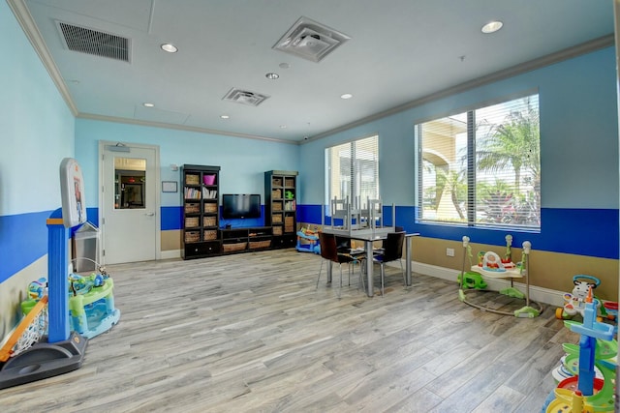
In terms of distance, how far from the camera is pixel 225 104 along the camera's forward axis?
486 centimetres

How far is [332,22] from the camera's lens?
2660 mm

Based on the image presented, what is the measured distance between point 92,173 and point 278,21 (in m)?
4.80

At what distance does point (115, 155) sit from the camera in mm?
5562

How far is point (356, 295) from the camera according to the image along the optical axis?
3588mm

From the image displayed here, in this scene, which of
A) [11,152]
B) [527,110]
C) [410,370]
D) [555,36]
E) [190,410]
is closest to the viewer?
[190,410]

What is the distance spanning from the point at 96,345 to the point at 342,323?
2156mm

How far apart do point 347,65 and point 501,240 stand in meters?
2.99

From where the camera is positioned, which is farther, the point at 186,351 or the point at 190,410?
the point at 186,351

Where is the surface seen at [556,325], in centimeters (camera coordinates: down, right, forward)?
(114, 236, 271)

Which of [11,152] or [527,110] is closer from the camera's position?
[11,152]

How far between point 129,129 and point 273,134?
305cm

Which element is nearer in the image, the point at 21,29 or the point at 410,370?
the point at 410,370

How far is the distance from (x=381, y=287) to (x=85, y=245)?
5229mm

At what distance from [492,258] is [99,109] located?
6562 millimetres

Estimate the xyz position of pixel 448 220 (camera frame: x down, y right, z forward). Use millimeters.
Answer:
(210, 2142, 4395)

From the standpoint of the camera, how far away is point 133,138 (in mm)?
5715

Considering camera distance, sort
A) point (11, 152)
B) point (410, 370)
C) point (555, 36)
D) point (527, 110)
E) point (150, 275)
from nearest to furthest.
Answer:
point (410, 370)
point (11, 152)
point (555, 36)
point (527, 110)
point (150, 275)

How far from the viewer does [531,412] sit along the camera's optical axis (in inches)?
63.7

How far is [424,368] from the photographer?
2053 mm

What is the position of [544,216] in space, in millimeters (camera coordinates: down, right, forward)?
(114, 2766, 3334)

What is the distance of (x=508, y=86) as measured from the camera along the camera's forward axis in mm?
3637

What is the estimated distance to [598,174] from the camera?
296cm
